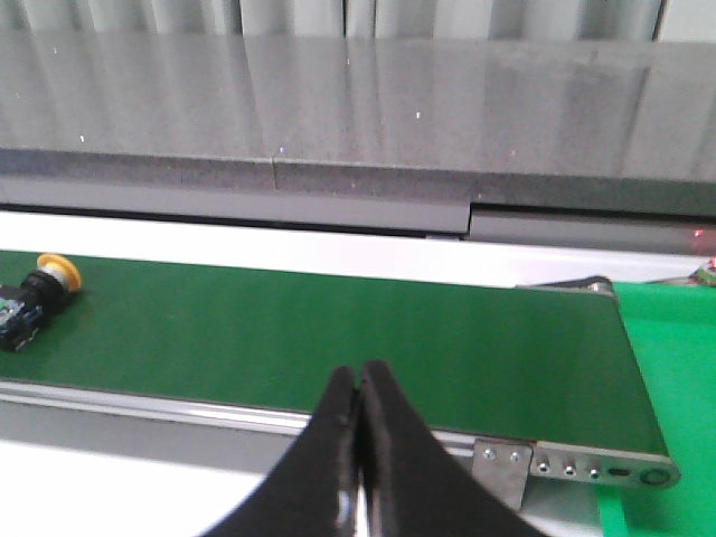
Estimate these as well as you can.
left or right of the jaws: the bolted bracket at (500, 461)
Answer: Right.
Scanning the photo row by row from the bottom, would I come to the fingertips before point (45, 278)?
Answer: Yes.
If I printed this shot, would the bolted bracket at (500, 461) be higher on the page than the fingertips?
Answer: No.
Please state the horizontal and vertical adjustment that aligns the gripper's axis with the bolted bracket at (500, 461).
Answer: Right 8.5cm; down 16.6cm.
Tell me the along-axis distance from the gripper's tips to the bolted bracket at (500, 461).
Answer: 17.6cm.
